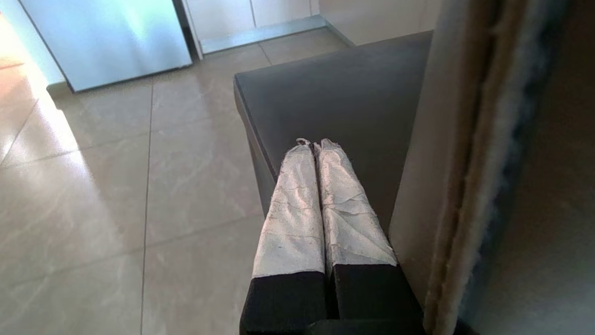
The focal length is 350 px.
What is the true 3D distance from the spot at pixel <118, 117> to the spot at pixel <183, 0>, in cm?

66.9 centimeters

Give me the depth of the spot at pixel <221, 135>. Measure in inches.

52.4 inches

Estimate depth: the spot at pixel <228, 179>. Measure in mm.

1143 millimeters

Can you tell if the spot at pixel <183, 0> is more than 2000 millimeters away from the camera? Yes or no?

no

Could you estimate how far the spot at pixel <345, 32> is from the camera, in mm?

1499 millimeters

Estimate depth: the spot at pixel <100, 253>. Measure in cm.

95.9 centimeters

